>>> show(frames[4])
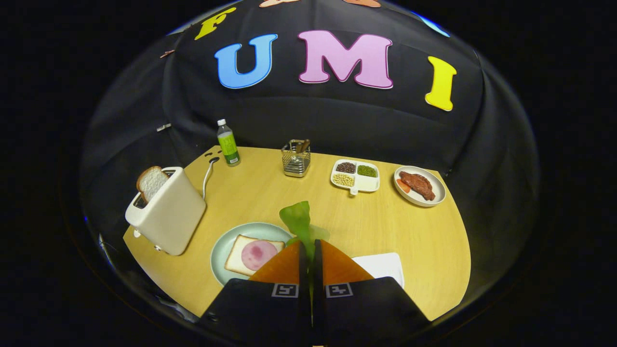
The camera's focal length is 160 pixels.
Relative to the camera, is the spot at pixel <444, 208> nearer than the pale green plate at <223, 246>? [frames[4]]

no

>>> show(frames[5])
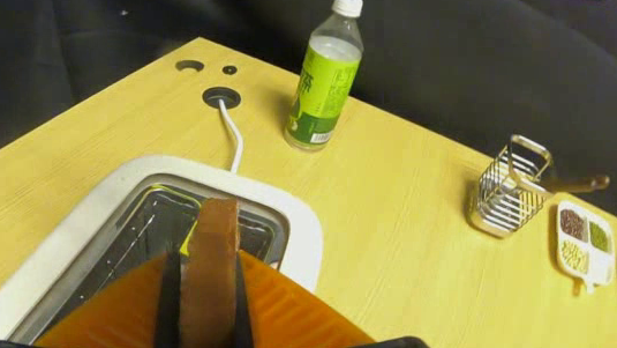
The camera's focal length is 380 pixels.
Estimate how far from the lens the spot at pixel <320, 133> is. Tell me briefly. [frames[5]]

I'd estimate 45.6 cm.

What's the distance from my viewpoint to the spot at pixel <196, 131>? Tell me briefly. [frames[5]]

Around 44.9 cm.

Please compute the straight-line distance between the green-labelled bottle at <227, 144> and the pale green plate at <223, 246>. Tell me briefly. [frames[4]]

Approximately 41.3 cm.

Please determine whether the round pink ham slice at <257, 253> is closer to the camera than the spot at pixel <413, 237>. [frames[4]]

yes

